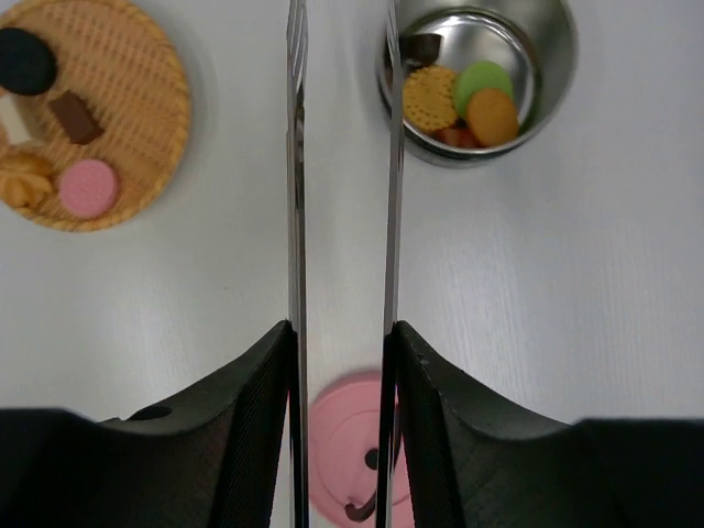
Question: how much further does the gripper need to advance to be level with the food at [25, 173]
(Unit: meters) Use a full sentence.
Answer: The gripper's remaining advance to be level with the food at [25, 173] is 0.18 meters.

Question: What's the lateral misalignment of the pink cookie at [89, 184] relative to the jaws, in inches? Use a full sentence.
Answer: The side offset from the fingertips to the pink cookie at [89, 184] works out to 8 inches to the left.

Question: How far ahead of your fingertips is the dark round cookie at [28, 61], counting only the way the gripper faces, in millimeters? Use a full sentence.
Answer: The forward offset of the dark round cookie at [28, 61] from the gripper's fingertips along the gripper's axis is 237 millimeters.

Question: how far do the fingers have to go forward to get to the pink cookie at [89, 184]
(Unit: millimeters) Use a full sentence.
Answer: Along where the gripper points, the separation between its tips and the pink cookie at [89, 184] is 172 millimeters.

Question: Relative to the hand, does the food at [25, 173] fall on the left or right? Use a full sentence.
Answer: In this image, the food at [25, 173] sits on the gripper's left.

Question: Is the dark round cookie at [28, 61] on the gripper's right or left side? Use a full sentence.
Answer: To center on the dark round cookie at [28, 61], the arm must translate left.

